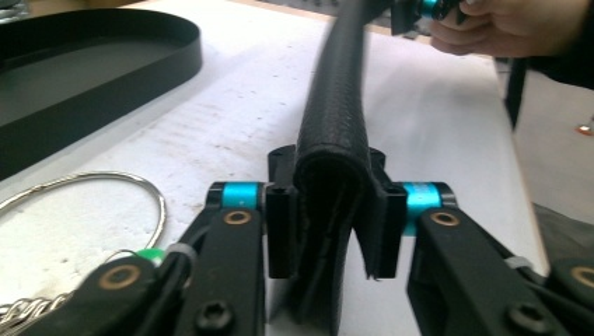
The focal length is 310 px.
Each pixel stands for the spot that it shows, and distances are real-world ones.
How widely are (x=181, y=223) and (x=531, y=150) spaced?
1724mm

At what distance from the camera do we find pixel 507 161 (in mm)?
233

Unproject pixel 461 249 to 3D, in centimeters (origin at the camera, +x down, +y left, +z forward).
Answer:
(1.7, -3.4, 6.2)

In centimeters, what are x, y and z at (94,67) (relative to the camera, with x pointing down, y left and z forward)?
(-9.5, 19.3, 28.7)

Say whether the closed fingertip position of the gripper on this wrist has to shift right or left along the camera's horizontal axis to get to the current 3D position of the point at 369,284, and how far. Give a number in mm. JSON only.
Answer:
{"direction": "right", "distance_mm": 25}

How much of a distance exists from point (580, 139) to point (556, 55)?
1.74m

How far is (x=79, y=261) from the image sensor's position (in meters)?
0.14

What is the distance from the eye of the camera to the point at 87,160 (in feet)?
0.63

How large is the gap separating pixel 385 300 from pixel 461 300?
0.319ft

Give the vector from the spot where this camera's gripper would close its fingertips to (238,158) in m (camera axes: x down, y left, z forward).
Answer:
(-0.014, 0.049, 0.093)

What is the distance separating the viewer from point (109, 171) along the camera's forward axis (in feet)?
0.61

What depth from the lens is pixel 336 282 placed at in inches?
3.66

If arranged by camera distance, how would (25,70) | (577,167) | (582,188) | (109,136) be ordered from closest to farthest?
(109,136), (25,70), (582,188), (577,167)

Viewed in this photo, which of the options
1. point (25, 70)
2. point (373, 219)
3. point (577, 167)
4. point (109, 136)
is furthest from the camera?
point (577, 167)

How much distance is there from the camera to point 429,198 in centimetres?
8.2

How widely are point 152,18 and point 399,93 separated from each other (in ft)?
0.93

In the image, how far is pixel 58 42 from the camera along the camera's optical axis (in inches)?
12.10

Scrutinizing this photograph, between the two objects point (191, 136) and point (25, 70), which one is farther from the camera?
point (25, 70)

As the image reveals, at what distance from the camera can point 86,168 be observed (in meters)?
0.19

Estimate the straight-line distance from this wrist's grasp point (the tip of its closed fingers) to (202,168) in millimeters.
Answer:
109

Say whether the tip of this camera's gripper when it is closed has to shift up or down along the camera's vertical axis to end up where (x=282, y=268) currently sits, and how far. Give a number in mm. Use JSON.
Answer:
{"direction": "down", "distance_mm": 20}

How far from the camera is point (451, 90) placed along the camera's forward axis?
12.72 inches

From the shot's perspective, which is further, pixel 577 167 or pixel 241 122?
pixel 577 167

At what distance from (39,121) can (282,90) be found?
181 mm

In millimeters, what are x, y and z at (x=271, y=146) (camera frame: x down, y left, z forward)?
(-16, 19, 220)

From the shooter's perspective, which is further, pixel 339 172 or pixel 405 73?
pixel 405 73

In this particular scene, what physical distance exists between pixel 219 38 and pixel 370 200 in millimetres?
363
